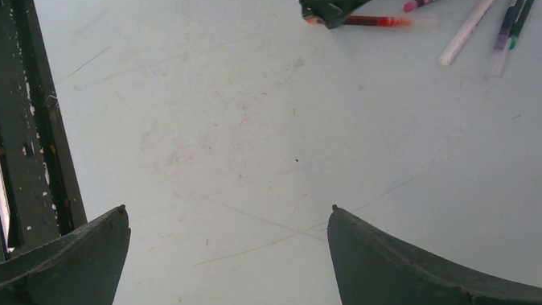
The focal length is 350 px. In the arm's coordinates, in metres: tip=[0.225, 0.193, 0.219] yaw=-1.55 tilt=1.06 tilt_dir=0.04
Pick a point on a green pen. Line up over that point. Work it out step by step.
Green pen: at (513, 37)
Where the gripper would land: (234, 224)
Offset right in the image ~ 0.298 m
Offset up in the image ~ 0.198 m
Image right, in the arm's axes = (cos(yaw), sin(yaw)) = (cos(-1.55), sin(-1.55)) = (0.021, -1.000)
Image up, in the arm's axes = (-sin(yaw), cos(yaw)) = (1.000, 0.021)
Move = offset right * image right + offset up * image up = 0.298 * (0.021, -1.000) + 0.198 * (1.000, 0.021) = (0.204, -0.294) m
Goal = tip + move = (0.225, 0.193) + (0.204, -0.294) = (0.429, -0.101) m
Length of the move = sqrt(0.204**2 + (-0.294)**2) = 0.358 m
Lined up to begin with (within 0.02 m)? 0.358 >= 0.02, so no
